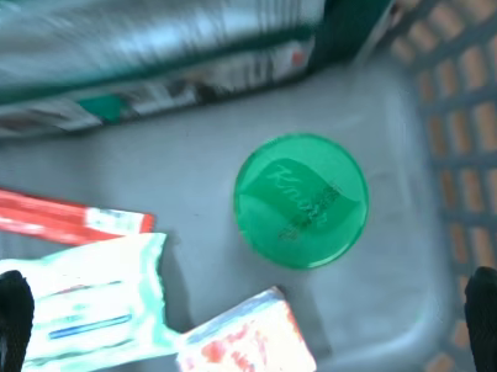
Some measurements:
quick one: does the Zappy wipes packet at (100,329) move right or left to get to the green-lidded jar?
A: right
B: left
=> A: right
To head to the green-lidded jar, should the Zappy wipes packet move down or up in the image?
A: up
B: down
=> A: up
